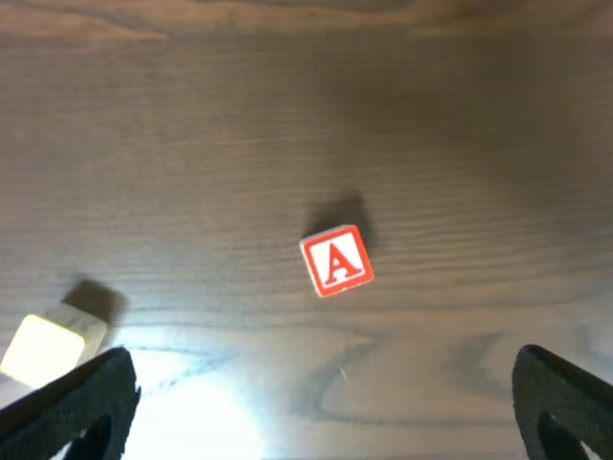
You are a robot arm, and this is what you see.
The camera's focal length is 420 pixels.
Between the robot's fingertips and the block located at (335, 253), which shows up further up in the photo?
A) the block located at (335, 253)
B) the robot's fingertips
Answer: A
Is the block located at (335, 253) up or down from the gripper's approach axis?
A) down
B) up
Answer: A
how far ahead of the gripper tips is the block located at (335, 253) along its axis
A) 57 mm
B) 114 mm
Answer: B
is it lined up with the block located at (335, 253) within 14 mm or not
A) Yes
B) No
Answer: B
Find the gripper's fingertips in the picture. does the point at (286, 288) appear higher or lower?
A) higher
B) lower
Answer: A
